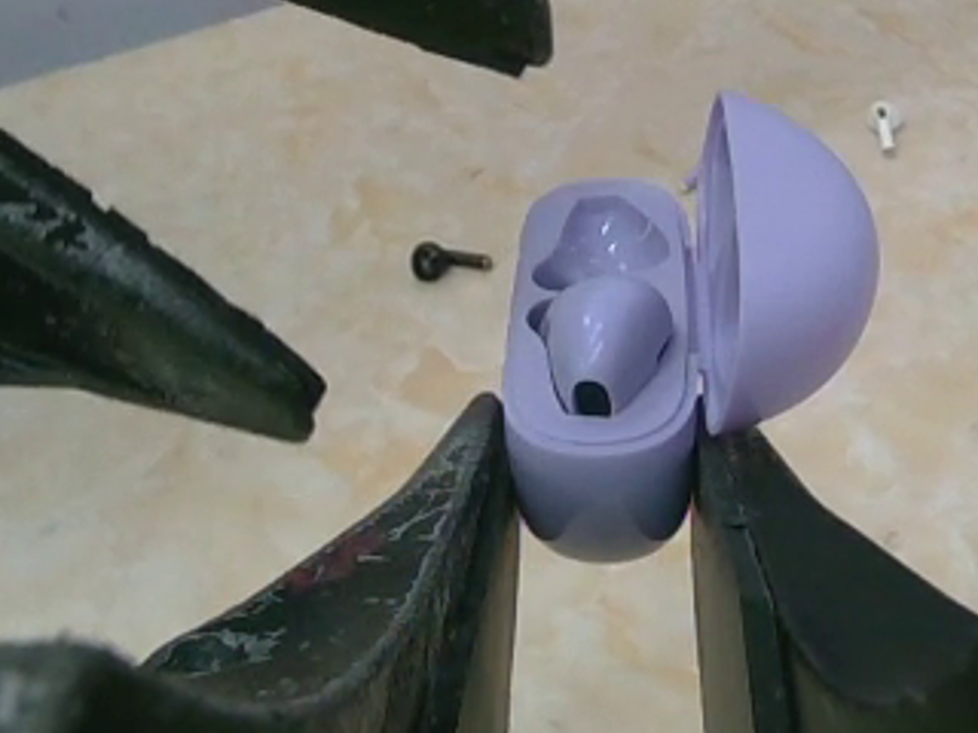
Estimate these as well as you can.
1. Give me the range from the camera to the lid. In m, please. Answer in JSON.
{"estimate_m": 0.116}
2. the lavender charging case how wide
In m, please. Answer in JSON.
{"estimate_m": 0.046}
